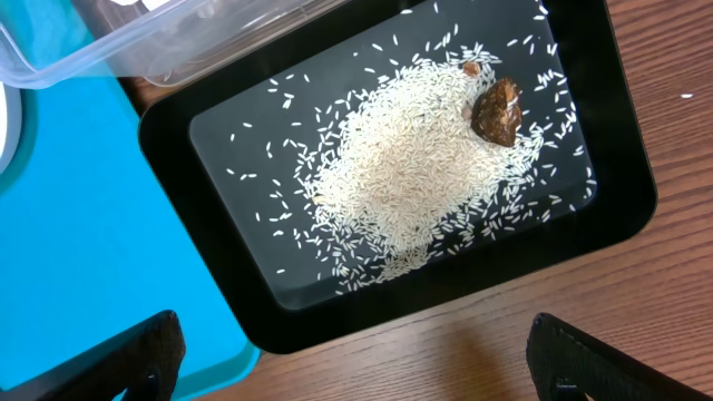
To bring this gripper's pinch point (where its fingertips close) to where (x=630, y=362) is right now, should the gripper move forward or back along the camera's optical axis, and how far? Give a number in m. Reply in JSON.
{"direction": "back", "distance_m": 0.028}

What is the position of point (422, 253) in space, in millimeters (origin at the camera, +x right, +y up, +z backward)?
(50, -39, -263)

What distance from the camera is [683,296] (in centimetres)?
25.5

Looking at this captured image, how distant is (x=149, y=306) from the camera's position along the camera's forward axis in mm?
297

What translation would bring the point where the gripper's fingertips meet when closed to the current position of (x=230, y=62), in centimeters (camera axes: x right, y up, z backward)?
(-6.9, 11.1, -10.8)

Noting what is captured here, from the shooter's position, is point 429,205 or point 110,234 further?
point 110,234

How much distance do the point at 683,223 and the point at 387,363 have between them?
0.23m

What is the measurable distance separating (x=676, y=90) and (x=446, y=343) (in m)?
0.23

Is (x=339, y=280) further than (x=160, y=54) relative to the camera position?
Yes

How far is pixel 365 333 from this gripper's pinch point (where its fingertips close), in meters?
0.21

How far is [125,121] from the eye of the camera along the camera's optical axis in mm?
259

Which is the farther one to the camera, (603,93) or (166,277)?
(166,277)

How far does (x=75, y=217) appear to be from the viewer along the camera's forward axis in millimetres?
282

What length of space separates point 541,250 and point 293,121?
7.29 inches

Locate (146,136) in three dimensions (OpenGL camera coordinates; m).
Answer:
(-0.128, 0.039, -0.222)

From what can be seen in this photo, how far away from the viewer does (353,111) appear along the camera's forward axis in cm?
24.2

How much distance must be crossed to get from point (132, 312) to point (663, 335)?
0.42m

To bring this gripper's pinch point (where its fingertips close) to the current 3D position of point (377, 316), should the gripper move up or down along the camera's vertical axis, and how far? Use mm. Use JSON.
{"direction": "down", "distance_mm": 45}

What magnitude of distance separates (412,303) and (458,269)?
0.135 feet

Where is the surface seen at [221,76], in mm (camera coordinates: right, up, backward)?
(-78, 73, -213)

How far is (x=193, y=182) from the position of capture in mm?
251

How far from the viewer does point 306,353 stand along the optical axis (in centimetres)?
29.7

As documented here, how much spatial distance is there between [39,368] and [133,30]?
1.141ft

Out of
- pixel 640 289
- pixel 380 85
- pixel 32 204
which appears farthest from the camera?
pixel 32 204

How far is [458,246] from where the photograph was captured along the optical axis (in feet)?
0.85

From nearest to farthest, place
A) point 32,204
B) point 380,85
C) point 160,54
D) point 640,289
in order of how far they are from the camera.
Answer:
point 160,54, point 380,85, point 640,289, point 32,204

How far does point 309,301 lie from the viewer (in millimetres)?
283
